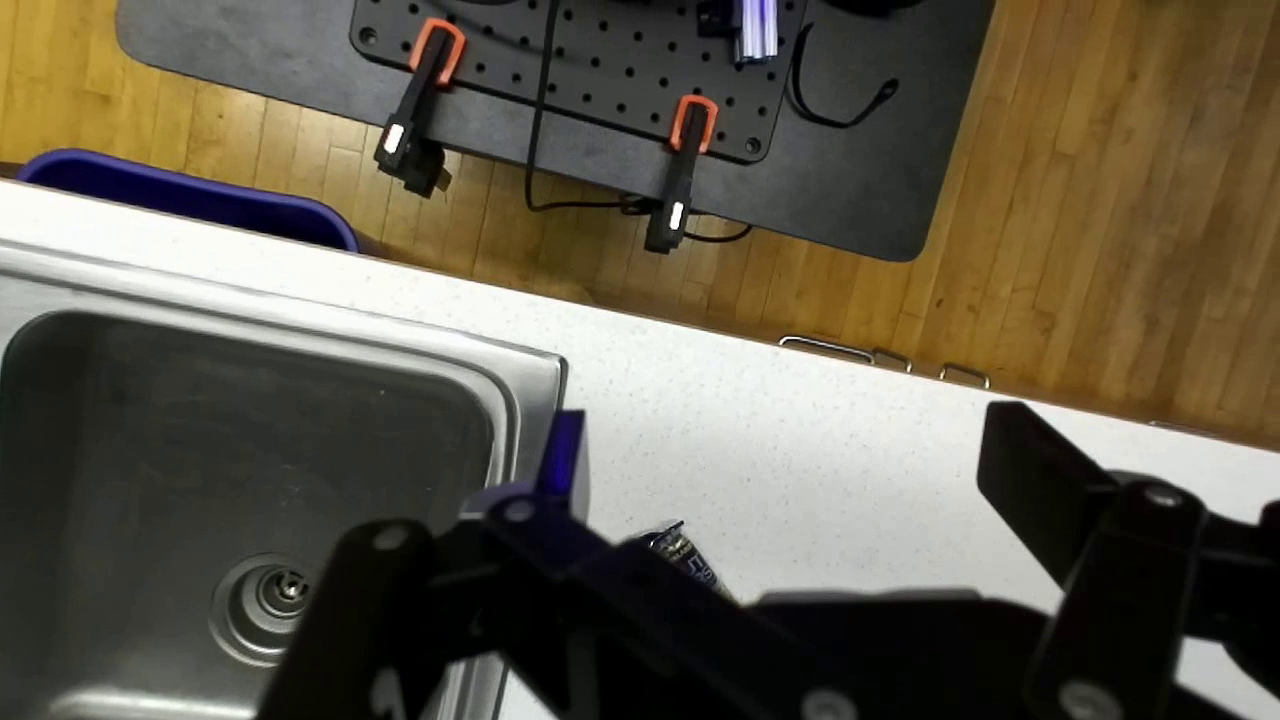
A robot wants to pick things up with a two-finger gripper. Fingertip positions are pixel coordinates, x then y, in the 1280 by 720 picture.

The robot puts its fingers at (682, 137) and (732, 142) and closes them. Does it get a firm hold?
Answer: No

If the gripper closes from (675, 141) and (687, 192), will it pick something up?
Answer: No

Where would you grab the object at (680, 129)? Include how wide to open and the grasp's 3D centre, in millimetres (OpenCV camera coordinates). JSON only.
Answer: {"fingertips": [[654, 165], [705, 172]], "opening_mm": 38, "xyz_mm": [25, -135, 538]}

